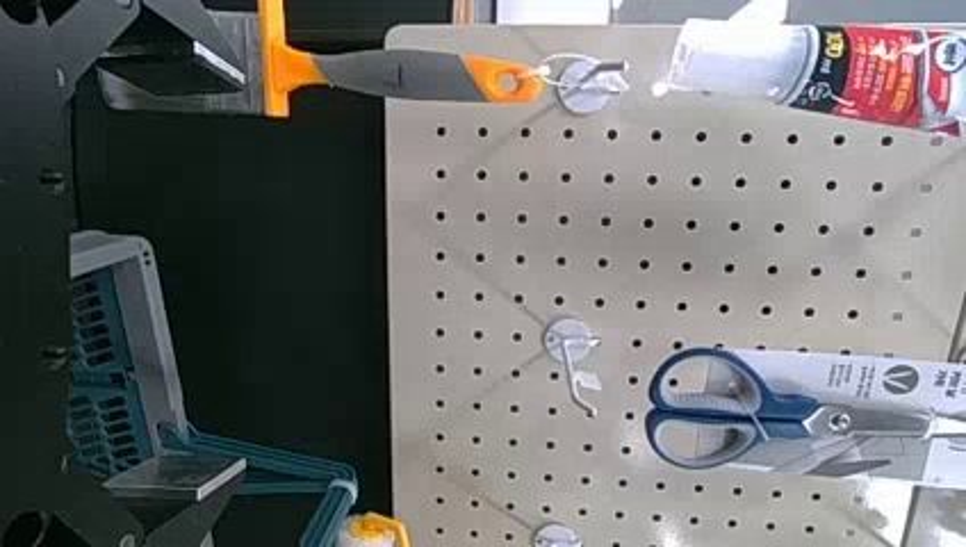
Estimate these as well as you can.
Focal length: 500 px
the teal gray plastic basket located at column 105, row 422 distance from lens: 30.6 cm
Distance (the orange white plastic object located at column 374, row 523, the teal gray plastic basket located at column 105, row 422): 18.1 cm
